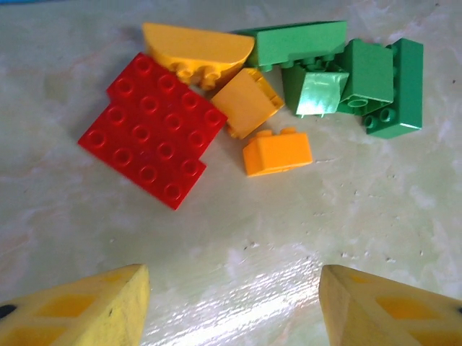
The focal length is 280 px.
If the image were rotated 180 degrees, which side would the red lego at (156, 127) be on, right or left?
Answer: right
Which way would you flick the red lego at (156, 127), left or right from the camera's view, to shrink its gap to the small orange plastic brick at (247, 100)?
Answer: right
